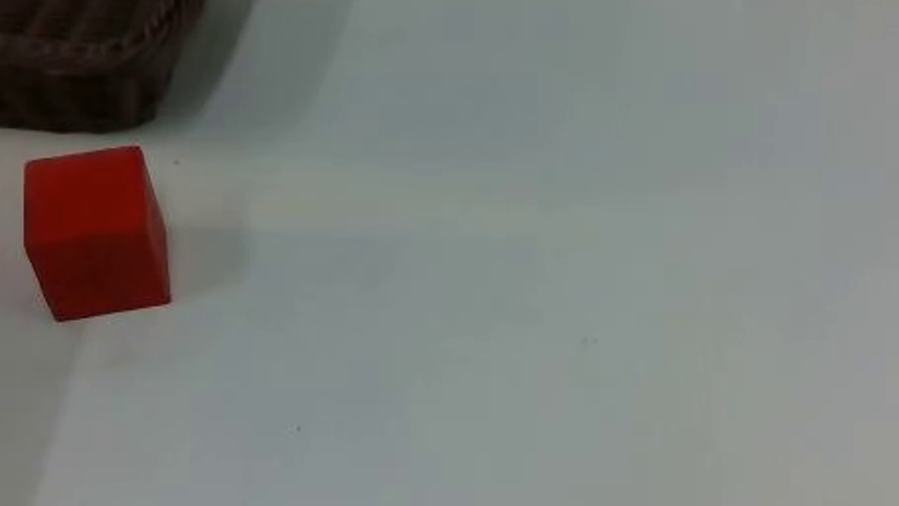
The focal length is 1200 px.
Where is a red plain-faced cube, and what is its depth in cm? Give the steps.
Location: (97, 232)
Endpoints: (82, 152), (106, 312)
Size in pixels = sqrt((106 - 82)^2 + (312 - 152)^2) = 162 px
Actual size ≈ 6.6 cm
Distance from the camera = focal length * actual size / size in pixels = 1200 * 6.6 / 162 = 48.9 cm
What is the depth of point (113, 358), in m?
0.492
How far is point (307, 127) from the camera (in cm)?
58.3
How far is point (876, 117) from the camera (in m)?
0.572
